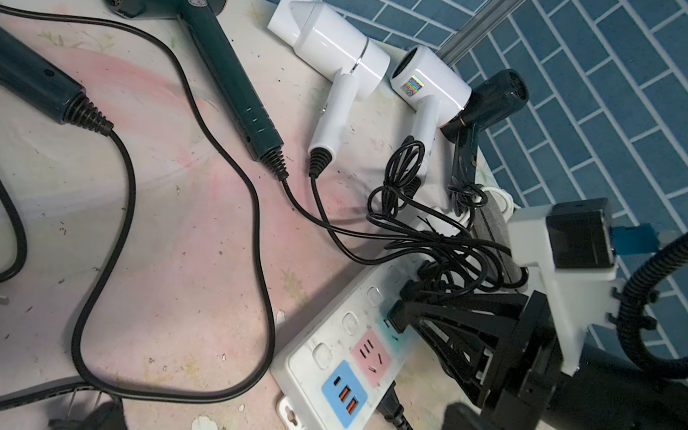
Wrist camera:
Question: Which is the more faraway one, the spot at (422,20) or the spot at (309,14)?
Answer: The spot at (422,20).

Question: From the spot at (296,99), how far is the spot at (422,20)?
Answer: 15.1 inches.

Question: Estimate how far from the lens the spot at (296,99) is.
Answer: 15.8 inches.

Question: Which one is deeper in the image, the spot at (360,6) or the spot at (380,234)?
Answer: The spot at (360,6).

